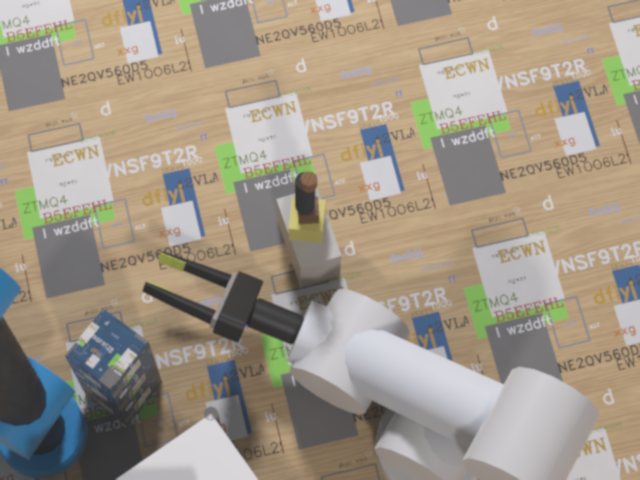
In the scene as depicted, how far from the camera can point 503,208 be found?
223.2 centimetres

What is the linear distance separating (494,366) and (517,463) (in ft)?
1.303

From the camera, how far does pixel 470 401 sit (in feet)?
6.108

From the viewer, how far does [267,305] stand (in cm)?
207.7

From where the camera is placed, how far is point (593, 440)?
212.9 centimetres

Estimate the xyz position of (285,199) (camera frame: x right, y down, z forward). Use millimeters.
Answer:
(-45, -53, 2147)

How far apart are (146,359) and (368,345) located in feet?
0.891

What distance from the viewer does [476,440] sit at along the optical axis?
1817mm

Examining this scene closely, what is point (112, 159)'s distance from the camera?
7.384 feet

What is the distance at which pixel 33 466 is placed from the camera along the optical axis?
2076mm

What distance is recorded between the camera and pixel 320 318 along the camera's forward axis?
2060 millimetres

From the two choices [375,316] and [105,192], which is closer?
[375,316]

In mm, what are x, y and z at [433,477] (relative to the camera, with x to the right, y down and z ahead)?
(137, 286, 1982)

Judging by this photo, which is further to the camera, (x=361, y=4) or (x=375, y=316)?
(x=361, y=4)

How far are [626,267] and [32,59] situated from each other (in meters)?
0.868

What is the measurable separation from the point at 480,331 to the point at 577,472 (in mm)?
222

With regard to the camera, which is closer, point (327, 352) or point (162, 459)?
point (162, 459)

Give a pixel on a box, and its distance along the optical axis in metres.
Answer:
(114, 367), 1.947 metres
